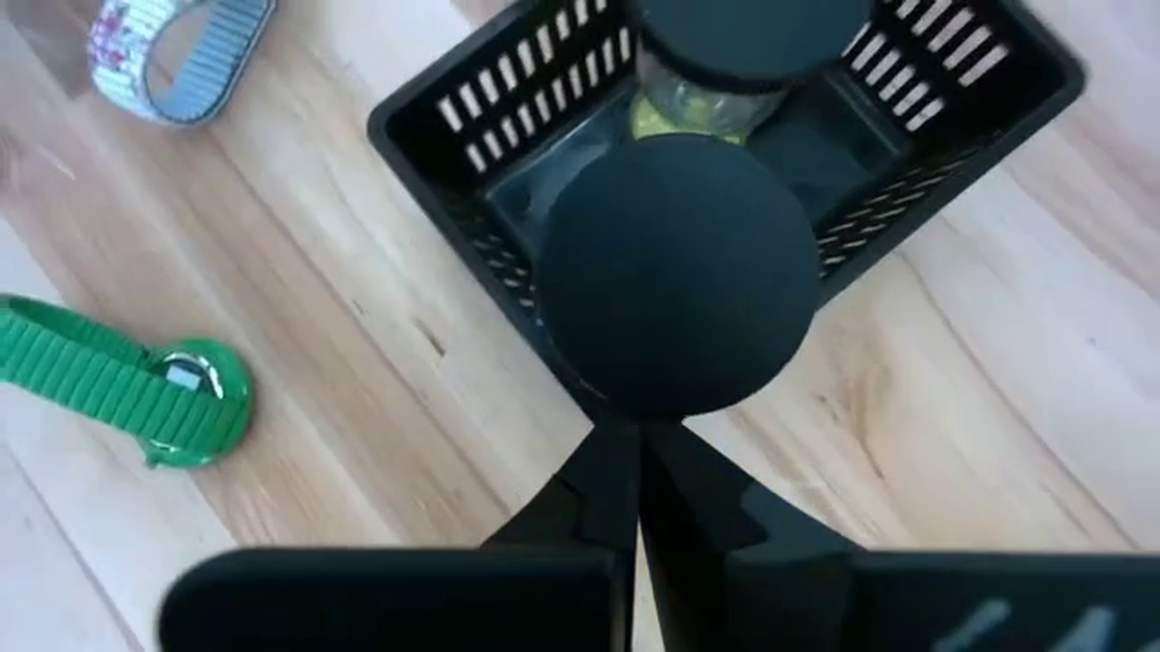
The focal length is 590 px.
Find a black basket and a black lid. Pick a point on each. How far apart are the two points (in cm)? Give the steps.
Black basket: pixel (956, 75), depth: about 17.3 cm
Black lid: pixel (678, 268), depth: about 9.1 cm
Gap in the image plane: about 11.7 cm
Depth gap = 17.3 - 9.1 = 8.2 cm
Straight-line distance = sqrt(gap in the image plane^2 + depth gap^2) = sqrt(11.7^2 + 8.2^2) = 14.3 cm
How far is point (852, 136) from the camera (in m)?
0.202
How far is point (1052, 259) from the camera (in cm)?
19.8
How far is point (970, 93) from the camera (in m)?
0.172
